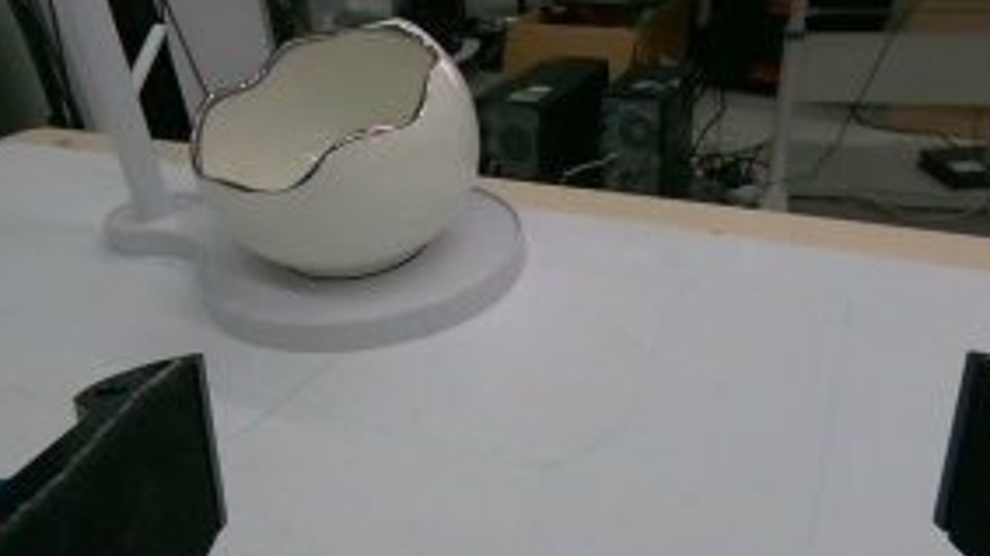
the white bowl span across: 120 mm
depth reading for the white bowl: 303 mm
